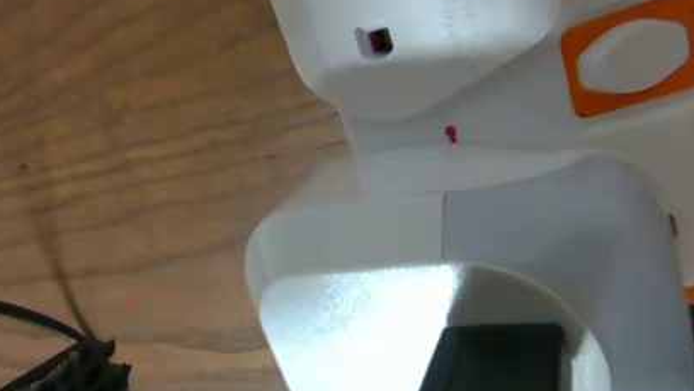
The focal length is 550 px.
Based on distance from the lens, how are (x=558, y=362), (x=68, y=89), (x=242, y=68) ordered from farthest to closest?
1. (x=68, y=89)
2. (x=242, y=68)
3. (x=558, y=362)

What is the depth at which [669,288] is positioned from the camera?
7.1cm

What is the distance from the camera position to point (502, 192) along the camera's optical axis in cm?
7.7

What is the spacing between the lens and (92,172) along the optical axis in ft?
0.586

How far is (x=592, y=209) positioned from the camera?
2.85 inches

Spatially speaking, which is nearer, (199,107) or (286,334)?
(286,334)

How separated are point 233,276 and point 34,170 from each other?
0.078 metres

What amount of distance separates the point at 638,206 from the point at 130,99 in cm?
13.7

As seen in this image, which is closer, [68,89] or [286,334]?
[286,334]

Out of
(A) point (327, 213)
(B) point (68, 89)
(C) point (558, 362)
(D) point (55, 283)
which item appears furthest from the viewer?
(D) point (55, 283)

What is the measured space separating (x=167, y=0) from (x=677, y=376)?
13.5cm

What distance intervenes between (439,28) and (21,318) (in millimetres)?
221

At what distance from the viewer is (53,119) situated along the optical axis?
0.174 metres

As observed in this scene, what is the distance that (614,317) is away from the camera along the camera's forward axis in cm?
7.0

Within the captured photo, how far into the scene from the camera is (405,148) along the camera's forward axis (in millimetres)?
103

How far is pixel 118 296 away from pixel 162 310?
19mm

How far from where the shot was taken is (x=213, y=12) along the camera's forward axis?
0.450ft

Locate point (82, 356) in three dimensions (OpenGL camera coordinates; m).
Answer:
(-0.041, -0.025, -0.088)

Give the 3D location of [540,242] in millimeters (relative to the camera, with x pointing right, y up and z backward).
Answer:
(25, -6, -72)

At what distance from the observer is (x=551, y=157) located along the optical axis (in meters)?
0.083

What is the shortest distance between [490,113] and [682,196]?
36 millimetres

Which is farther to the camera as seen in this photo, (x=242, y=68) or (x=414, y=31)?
(x=242, y=68)

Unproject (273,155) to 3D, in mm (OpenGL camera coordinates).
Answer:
(-20, 11, -151)
